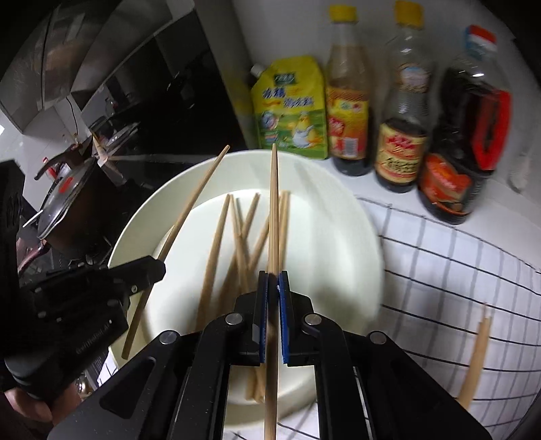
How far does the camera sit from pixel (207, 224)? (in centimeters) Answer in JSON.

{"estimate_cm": 26.7}

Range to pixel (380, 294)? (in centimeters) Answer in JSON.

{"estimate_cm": 11.9}

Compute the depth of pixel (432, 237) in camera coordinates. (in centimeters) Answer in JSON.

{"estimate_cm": 19.1}

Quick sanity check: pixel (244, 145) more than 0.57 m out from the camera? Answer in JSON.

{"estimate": false}

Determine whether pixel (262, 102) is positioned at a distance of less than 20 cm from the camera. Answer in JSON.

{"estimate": false}

